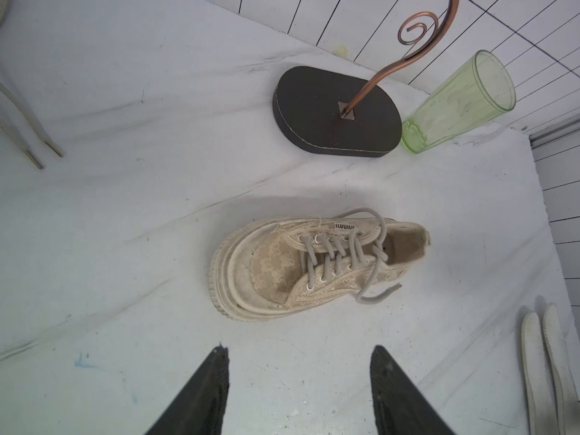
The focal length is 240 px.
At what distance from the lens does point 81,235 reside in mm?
216

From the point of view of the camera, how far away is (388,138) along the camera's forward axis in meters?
0.380

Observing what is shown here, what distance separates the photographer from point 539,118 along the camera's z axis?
1.938ft

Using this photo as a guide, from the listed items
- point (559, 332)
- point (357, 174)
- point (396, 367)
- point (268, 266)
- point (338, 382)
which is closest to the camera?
point (396, 367)

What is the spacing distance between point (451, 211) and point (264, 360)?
1.280 feet

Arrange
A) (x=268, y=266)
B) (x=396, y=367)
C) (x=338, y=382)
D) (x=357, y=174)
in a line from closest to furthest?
(x=396, y=367)
(x=268, y=266)
(x=338, y=382)
(x=357, y=174)

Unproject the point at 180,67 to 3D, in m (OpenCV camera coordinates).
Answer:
(-0.129, -0.167, 0.289)

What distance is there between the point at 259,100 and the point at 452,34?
1.135ft

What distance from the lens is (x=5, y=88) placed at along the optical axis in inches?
8.50

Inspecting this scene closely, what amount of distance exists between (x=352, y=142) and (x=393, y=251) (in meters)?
0.159

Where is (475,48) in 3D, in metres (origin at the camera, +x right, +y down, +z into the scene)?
(0.321, -0.274, 0.422)

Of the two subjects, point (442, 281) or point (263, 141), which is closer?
point (263, 141)

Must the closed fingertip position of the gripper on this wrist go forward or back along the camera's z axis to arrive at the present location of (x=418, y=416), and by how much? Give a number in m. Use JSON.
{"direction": "back", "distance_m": 0.033}

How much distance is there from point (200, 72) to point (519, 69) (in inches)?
22.55

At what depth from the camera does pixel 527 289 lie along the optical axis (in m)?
0.478

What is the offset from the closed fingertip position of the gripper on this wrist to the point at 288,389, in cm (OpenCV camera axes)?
(-0.1, 12.1, 16.4)

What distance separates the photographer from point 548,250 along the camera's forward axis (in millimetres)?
545

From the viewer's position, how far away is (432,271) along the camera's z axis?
1.259 ft

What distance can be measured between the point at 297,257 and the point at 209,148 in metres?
0.155

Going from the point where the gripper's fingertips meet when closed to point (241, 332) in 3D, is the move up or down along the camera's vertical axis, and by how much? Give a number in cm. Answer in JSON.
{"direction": "down", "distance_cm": 6.2}

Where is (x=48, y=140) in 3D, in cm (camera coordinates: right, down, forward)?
(-21.9, -6.5, 22.0)

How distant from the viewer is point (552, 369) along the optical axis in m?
0.443

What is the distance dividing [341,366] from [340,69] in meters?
0.410

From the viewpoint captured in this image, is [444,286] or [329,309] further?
[444,286]

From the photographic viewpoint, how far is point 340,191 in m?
0.344

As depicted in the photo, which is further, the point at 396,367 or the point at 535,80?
the point at 535,80

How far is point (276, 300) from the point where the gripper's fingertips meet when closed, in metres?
0.135
